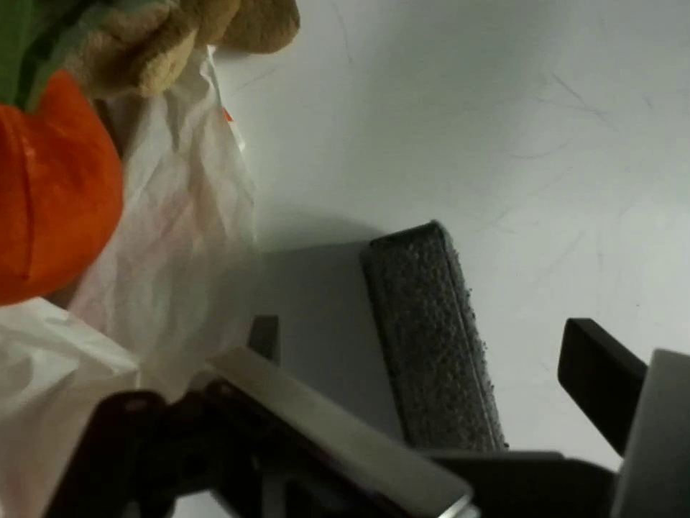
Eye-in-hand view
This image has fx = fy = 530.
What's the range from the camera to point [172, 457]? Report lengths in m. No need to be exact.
It's about 0.09 meters away.
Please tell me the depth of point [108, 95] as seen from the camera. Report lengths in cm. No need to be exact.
Looks like 19 centimeters.
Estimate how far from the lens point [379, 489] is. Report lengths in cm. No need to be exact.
8 centimeters from the camera.
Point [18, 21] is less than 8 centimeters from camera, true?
No.
